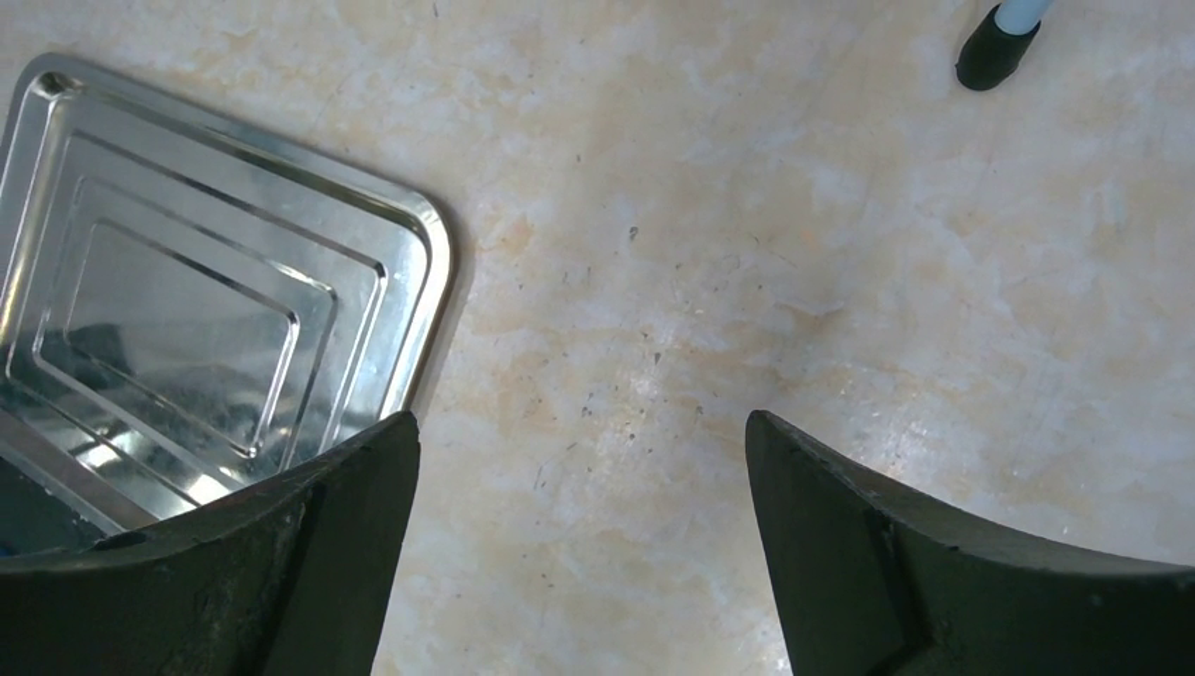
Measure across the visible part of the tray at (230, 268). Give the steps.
True size ≈ 26.2 cm
Edge pixels: (103, 529), (257, 129)
Apparent size = √((257 − 103)² + (529 − 129)²) = 429 px
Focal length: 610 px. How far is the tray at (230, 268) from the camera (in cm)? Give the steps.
Depth = focal length × true size / apparent size = 610 × 26.2 / 429 = 37.3 cm
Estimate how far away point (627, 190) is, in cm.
27.5
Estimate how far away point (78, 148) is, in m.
0.385
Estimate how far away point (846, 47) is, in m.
0.246
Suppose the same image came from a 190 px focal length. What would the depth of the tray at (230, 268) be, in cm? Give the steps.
Depth = focal length × true size / apparent size = 190 × 26.2 / 429 = 11.6 cm
